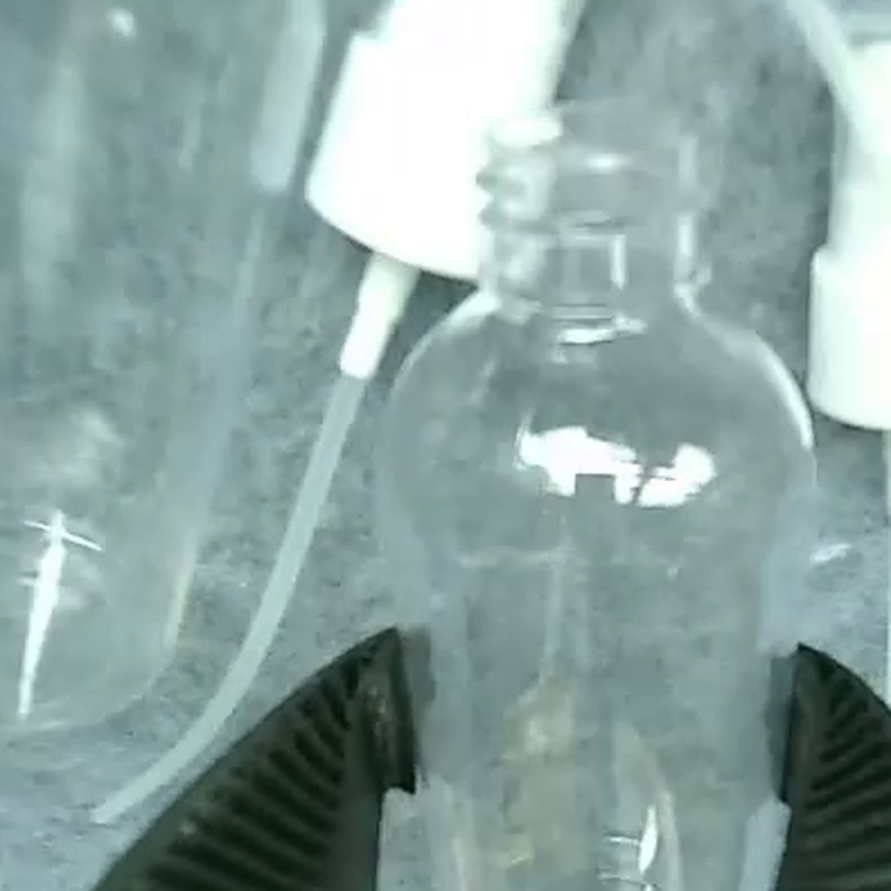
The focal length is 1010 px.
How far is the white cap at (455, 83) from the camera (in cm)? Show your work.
Physical size ≈ 2.0 cm
Edges: (350, 46), (527, 108)
Size in pixels = √((527 − 350)² + (108 − 46)²) = 188 px
Distance from the camera = focal length × physical size / size in pixels = 1010 × 2.0 / 188 = 10.7 cm
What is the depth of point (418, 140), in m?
0.102
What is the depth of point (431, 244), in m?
0.104
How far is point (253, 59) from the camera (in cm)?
11.3
